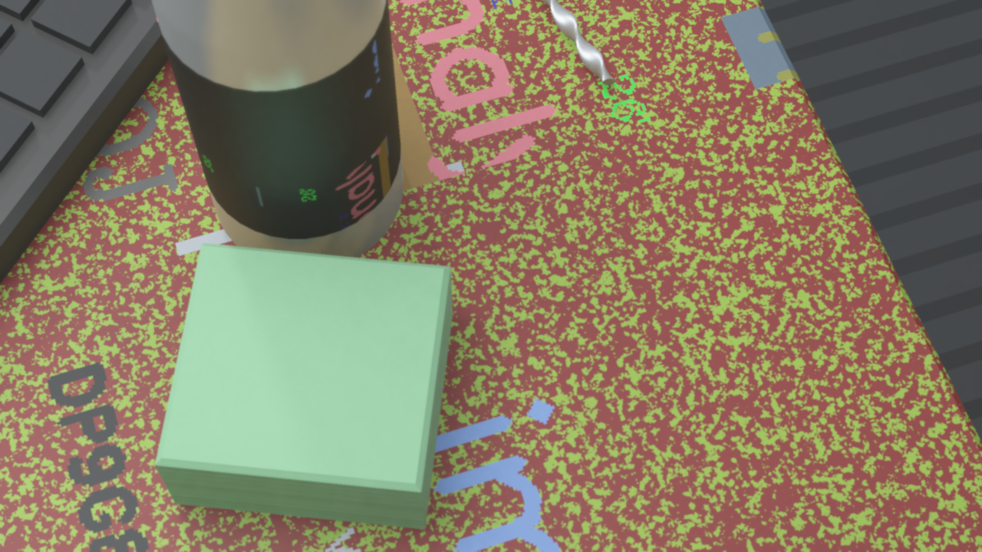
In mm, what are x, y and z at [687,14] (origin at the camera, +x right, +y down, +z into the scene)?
(47, -62, 388)

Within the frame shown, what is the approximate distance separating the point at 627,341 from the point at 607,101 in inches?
2.40

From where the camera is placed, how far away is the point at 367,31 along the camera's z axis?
29.4cm

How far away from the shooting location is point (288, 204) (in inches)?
12.99

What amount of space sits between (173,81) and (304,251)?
0.199 feet

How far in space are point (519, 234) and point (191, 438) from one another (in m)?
0.090

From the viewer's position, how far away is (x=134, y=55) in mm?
366

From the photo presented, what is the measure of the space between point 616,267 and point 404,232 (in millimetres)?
47

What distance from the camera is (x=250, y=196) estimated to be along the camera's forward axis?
1.083 feet

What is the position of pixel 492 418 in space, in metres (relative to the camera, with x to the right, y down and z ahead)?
(0.000, 0.030, 0.342)

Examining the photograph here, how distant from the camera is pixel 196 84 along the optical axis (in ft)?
0.981

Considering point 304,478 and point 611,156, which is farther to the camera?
point 611,156

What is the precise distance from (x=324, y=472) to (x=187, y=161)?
0.311 ft

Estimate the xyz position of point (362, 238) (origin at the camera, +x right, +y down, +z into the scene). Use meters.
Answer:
(-0.028, -0.008, 0.353)

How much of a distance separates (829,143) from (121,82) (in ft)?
0.528

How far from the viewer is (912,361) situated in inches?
13.69

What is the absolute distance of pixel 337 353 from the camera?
32.1 centimetres

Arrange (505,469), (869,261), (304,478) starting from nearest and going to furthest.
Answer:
(304,478), (505,469), (869,261)

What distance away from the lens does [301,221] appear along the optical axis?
1.105ft

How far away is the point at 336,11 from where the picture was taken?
11.12 inches

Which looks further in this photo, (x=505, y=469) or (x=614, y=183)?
(x=614, y=183)

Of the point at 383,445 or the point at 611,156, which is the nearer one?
the point at 383,445

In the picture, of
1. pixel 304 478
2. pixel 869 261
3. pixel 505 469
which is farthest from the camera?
pixel 869 261
